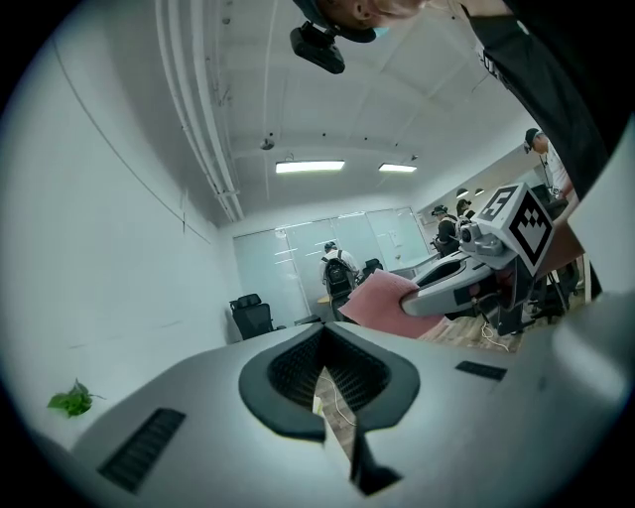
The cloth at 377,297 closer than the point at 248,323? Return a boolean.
true
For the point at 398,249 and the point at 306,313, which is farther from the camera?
the point at 398,249
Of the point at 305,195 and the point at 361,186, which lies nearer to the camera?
the point at 305,195
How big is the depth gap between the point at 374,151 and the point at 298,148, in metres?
roughly 0.59 m
